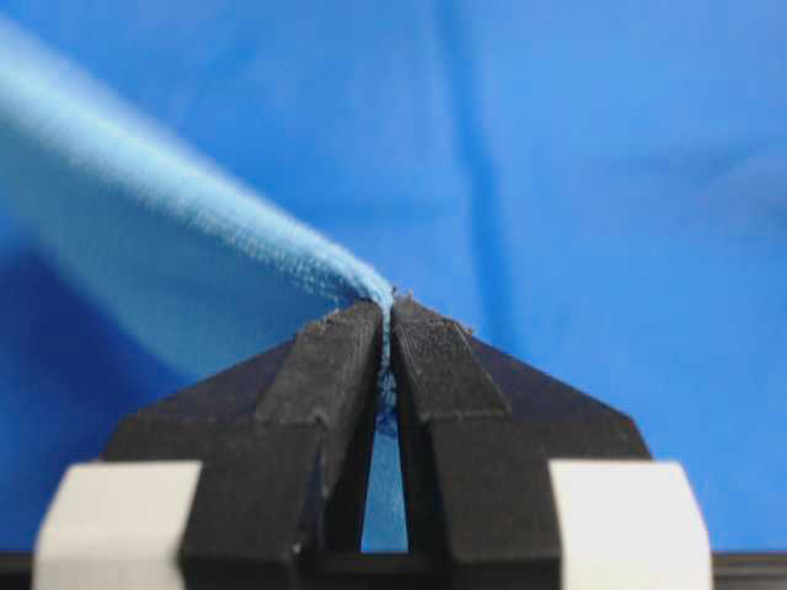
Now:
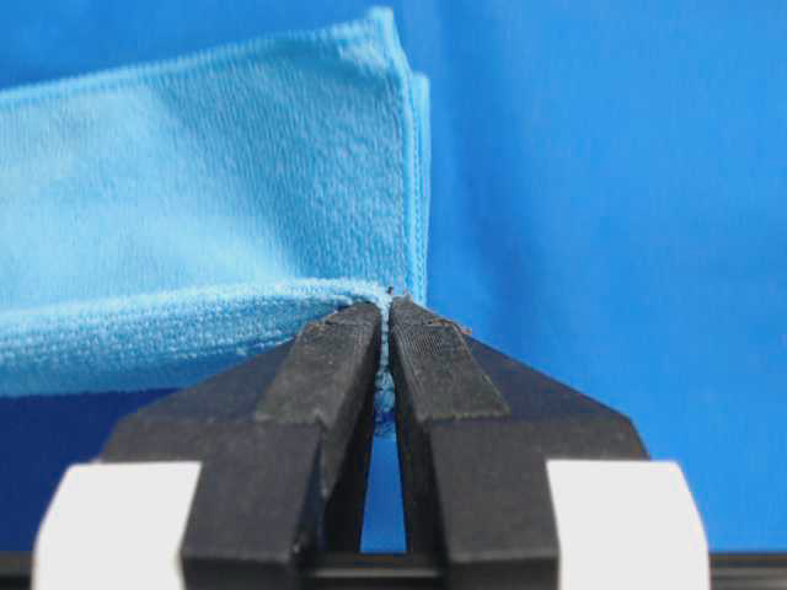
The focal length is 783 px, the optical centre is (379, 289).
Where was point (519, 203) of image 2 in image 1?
[495, 179]
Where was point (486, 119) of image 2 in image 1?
[478, 139]
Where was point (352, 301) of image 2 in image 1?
moved
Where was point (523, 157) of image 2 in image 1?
[497, 157]
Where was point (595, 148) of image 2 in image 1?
[536, 152]
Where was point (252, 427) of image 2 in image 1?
on the gripper
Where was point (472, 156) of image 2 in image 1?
[471, 157]
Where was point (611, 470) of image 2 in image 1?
on the gripper
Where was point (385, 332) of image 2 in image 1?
moved
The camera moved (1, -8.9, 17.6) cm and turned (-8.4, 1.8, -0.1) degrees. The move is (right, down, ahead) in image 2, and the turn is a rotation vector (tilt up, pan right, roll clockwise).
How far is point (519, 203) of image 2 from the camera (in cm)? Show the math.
In image 1: (495, 179)
Lens distortion: small
Without the rotation = (495, 179) rotated by (8.4, -1.8, 0.1) degrees = (474, 60)
Parallax in y = 60 - 203 = -143 px
Pixels from centre = 60 - 289 = -229 px
Depth = (focal length × move down - pixels from centre × move ahead) / parallax = (783 × (-8.9) - (-229) × 17.6) / (-143) = (-6968.7 - (-4030.4)) / (-143) = -2938.3 / (-143) = 20.5 cm
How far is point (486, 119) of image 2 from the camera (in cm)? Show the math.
In image 1: (478, 139)
Lens distortion: small
Without the rotation = (478, 139) rotated by (8.4, -1.8, 0.1) degrees = (457, 17)
Parallax in y = 17 - 119 = -102 px
Pixels from centre = 17 - 289 = -272 px
Depth = (focal length × move down - pixels from centre × move ahead) / parallax = (783 × (-8.9) - (-272) × 17.6) / (-102) = (-6968.7 - (-4787.2)) / (-102) = -2181.5 / (-102) = 21.4 cm
